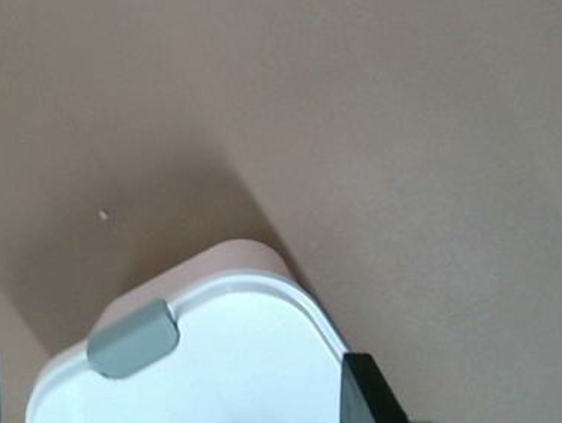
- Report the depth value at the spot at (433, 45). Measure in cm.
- Maybe 50.6 cm.
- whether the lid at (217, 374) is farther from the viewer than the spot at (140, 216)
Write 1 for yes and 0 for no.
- 0
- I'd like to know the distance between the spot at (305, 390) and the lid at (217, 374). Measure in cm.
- It comes to 6.3 cm.
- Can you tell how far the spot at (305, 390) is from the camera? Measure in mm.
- Its depth is about 422 mm.
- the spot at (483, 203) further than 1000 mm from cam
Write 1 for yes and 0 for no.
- 0
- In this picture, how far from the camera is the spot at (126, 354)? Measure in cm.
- 39.6 cm.
